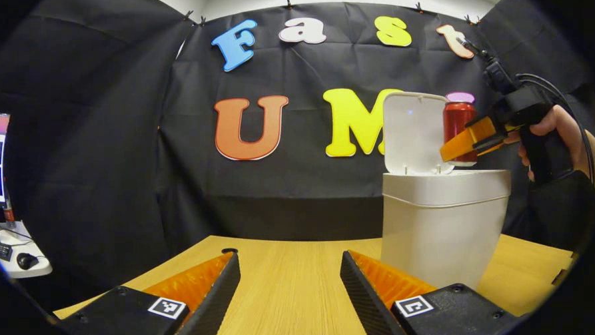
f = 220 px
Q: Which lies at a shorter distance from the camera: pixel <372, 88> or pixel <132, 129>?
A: pixel <132, 129>
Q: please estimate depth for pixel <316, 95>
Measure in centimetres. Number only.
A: 78.3
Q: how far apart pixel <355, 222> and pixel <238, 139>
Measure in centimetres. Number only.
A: 55.9
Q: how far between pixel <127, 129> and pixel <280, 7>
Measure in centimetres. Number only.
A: 98.7
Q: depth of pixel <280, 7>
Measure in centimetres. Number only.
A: 81.5
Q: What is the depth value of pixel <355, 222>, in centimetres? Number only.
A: 71.9
